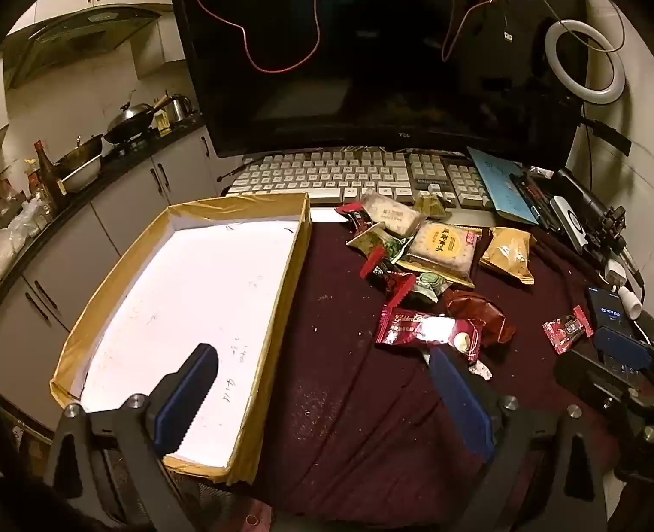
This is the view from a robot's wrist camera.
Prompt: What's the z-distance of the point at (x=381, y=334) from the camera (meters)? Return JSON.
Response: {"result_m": 0.204}

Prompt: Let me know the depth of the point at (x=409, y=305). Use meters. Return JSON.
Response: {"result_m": 0.233}

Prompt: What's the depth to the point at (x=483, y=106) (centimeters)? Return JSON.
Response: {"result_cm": 32.6}

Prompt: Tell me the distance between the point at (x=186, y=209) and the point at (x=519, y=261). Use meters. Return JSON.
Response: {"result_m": 0.433}

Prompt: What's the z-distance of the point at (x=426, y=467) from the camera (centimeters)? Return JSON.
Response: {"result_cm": 12.5}

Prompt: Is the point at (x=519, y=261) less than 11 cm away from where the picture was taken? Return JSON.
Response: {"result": false}

